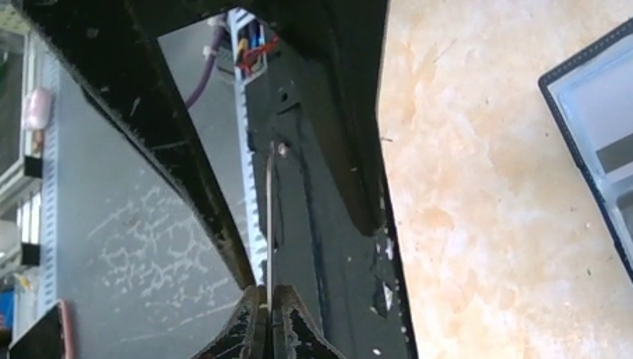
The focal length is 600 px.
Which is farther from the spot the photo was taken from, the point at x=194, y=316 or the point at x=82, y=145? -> point at x=82, y=145
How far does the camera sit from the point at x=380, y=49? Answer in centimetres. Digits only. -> 14.2
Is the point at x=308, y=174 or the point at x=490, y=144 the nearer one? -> point at x=490, y=144
